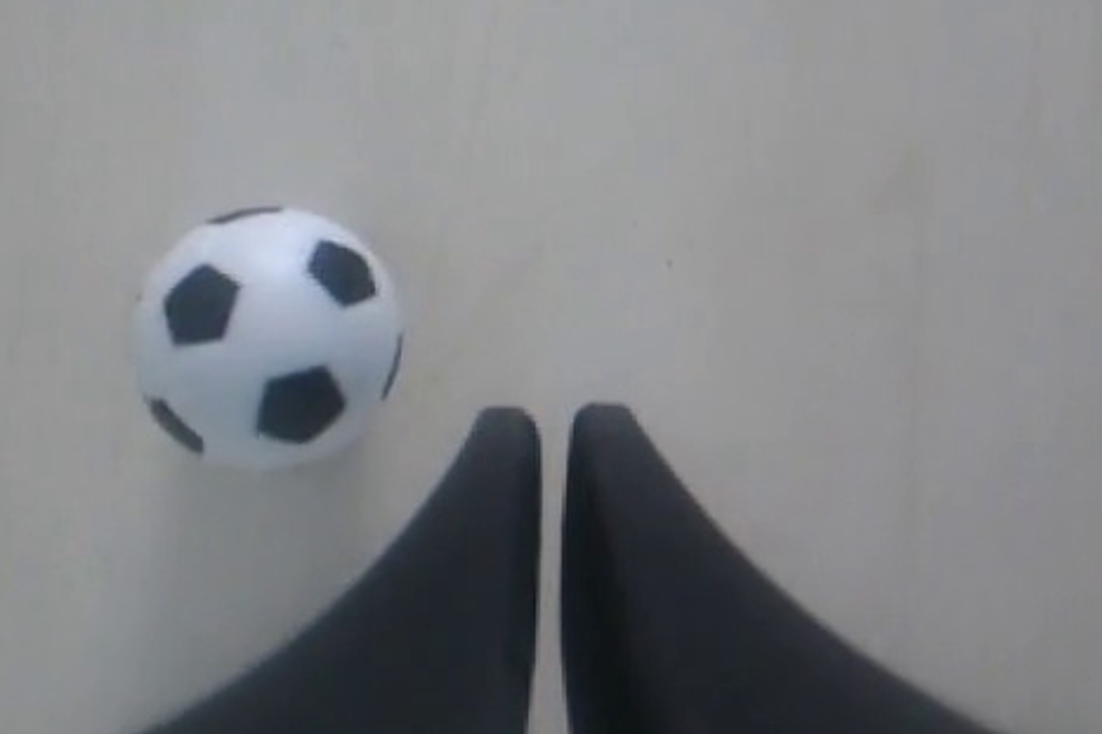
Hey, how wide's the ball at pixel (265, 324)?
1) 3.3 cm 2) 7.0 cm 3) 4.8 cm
1)

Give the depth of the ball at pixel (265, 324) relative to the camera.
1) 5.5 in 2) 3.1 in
1)

